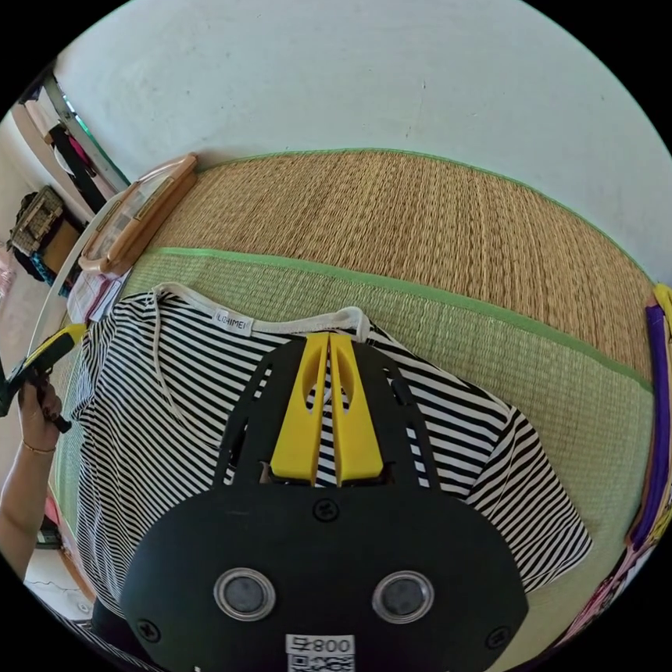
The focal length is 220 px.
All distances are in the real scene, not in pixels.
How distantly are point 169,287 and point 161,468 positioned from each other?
257 mm

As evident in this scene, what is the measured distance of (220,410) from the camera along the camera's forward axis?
205mm

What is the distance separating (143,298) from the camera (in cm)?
29.3

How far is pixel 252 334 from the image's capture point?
23.0 centimetres

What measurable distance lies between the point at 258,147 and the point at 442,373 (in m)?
0.587

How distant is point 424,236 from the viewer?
9.65 inches

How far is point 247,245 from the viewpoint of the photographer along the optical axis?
0.290 m

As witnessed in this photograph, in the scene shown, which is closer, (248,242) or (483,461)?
(483,461)

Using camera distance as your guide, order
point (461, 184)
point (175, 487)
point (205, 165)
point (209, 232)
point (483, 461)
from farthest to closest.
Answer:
point (205, 165), point (209, 232), point (461, 184), point (175, 487), point (483, 461)

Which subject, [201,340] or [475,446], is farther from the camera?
[201,340]

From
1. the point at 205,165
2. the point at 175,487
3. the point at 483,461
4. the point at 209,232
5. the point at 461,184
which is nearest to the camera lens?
the point at 483,461

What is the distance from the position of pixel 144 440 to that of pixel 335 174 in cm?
50.6

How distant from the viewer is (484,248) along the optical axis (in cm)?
22.6

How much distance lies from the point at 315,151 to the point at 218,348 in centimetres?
43.2

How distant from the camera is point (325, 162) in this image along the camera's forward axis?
337mm

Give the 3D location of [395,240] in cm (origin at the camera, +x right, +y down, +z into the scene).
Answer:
(7.4, -11.7, 24.9)

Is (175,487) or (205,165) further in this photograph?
(205,165)

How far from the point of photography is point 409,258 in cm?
23.8

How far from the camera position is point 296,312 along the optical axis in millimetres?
234

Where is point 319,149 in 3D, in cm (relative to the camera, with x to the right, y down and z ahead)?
(-2.9, -38.9, 36.0)

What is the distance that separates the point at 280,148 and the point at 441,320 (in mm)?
496

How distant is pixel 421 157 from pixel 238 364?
448 millimetres

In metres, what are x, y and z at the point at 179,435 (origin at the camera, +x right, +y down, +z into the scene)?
(-0.185, 0.118, 0.202)
